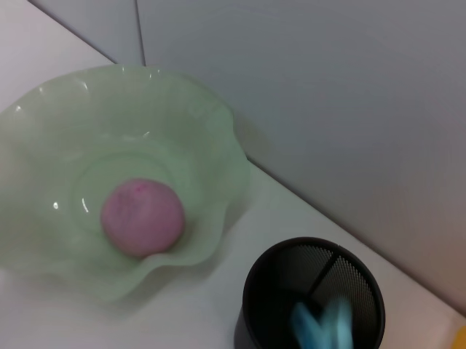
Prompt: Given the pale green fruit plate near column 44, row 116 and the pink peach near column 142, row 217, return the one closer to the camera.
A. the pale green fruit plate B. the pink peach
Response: B. the pink peach

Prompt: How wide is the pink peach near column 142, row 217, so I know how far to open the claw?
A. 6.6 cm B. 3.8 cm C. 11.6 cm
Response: A. 6.6 cm

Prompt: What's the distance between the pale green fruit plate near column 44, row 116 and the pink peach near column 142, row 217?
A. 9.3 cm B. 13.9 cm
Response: B. 13.9 cm

